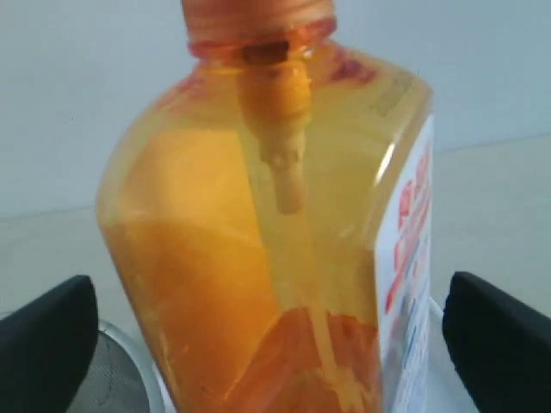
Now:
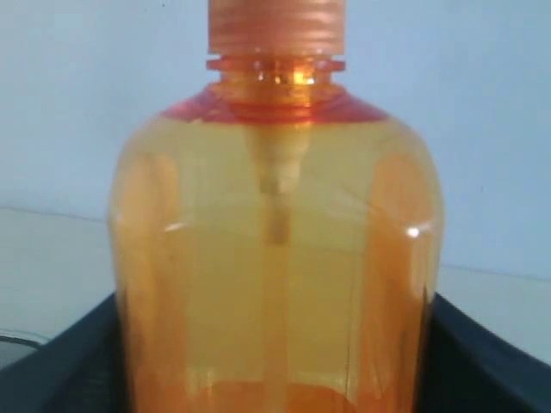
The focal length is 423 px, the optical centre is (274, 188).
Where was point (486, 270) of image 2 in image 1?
[440, 152]
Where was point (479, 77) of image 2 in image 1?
out of view
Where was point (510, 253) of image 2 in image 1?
[456, 129]
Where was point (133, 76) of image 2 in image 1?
[43, 48]
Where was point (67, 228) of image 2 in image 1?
[24, 230]
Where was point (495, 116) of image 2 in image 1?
out of view
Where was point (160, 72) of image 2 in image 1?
[72, 36]
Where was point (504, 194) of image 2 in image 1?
[440, 74]
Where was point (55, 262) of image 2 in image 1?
[23, 263]
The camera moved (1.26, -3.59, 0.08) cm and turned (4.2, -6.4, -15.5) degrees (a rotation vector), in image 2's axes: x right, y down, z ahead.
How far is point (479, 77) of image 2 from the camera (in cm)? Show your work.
Match in image 1: out of view, so can't triangulate
Estimated depth ≈ 37.9 cm
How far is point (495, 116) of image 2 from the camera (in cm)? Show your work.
Match in image 1: out of view, so can't triangulate
Estimated depth ≈ 39.1 cm
